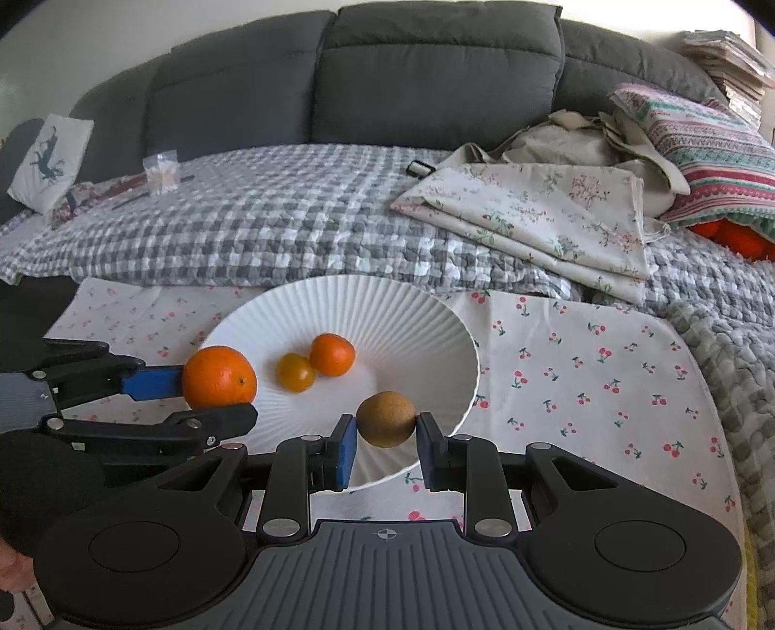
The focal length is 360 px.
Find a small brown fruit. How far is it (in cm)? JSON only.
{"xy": [386, 416], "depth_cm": 13.5}
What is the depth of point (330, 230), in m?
0.389
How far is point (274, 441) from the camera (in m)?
0.224
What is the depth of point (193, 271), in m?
0.392
